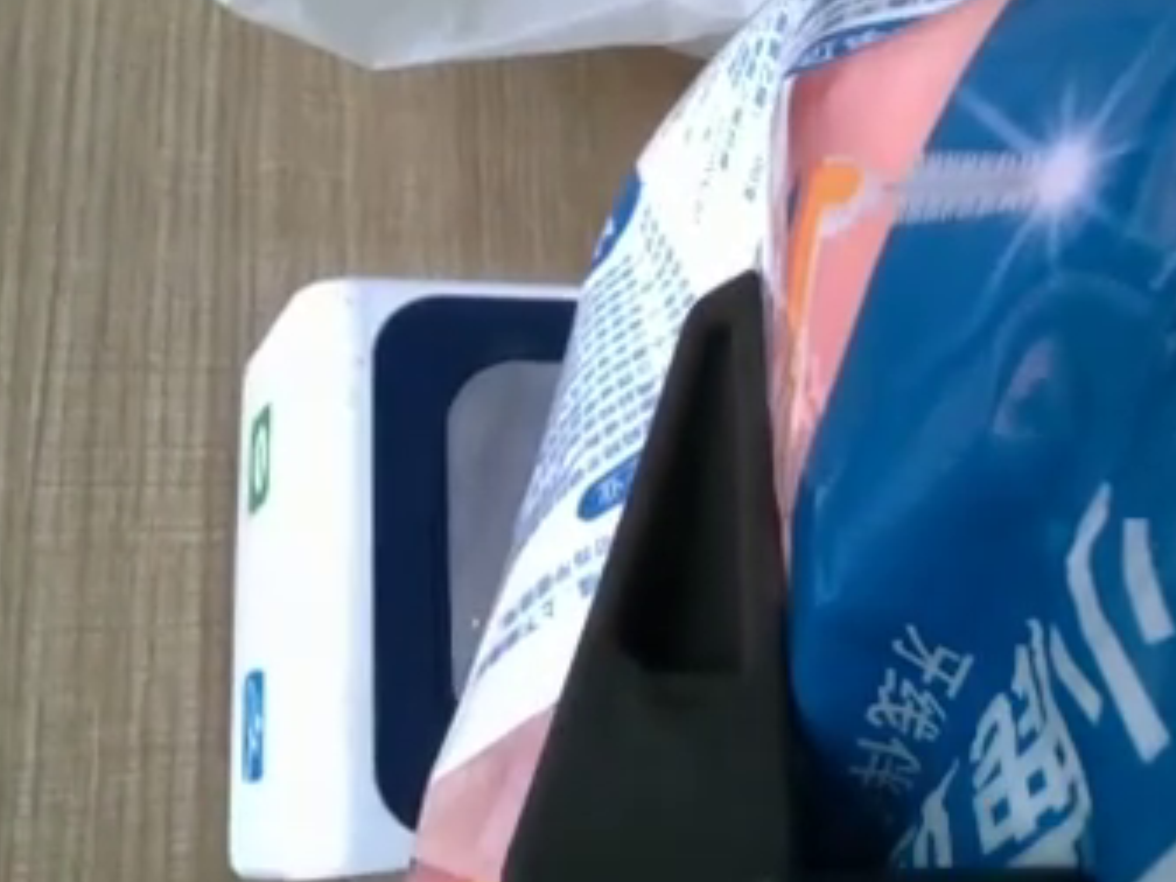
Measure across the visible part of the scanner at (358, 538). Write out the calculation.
True size ≈ 9.6 cm
Edge pixels: (269, 880), (425, 281)
Size in the image = √((425 - 269)² + (880 - 281)²) = 619 px
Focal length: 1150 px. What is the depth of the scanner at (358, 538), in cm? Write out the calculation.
Depth = focal length · true size / size in the image = 1150 · 9.6 / 619 = 17.8 cm
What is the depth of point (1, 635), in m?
0.197
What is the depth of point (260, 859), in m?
0.176
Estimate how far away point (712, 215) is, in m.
0.126
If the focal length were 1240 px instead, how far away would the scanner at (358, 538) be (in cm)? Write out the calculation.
Depth = focal length · true size / size in the image = 1240 · 9.6 / 619 = 19.2 cm
